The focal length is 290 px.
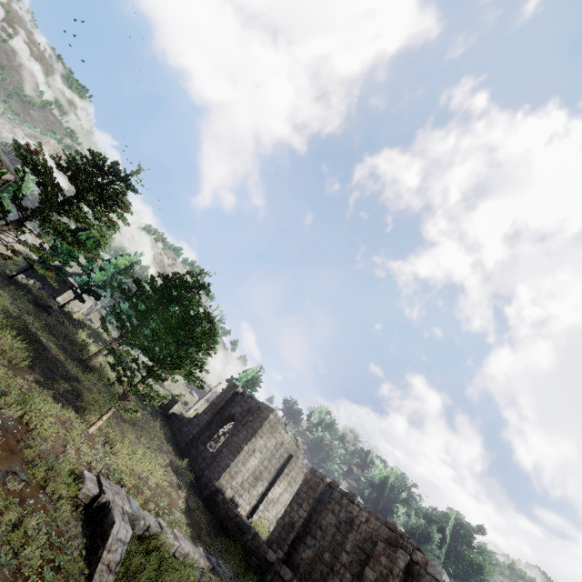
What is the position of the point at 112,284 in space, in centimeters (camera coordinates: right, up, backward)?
(-2247, 86, -3659)

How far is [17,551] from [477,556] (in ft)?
187

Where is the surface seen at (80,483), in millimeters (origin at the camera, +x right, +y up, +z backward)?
(-6635, -6062, -9172)

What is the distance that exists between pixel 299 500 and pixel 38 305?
2720 cm

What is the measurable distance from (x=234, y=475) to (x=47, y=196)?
19274 mm

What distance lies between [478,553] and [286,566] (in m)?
44.9

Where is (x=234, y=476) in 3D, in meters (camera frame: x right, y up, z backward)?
(-3.79, -12.34, -19.41)

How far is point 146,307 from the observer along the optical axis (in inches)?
885

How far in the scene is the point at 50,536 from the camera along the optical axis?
7.20m

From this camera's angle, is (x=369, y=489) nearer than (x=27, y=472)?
No

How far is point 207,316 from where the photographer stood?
51.7 feet

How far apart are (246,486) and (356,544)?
31.6 ft

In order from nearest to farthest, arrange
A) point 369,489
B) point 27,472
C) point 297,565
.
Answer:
1. point 27,472
2. point 297,565
3. point 369,489

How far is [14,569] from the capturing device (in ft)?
19.8

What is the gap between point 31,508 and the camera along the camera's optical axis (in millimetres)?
7348

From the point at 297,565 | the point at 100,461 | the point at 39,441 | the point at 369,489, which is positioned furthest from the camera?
the point at 369,489

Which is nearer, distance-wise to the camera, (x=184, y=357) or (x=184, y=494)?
(x=184, y=357)

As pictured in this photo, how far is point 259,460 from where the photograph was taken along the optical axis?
21.3m

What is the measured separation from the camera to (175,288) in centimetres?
2348

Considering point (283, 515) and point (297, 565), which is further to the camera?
point (283, 515)

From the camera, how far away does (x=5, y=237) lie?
41062 millimetres

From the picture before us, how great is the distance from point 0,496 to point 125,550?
363cm

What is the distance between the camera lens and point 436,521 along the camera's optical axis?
45531 mm
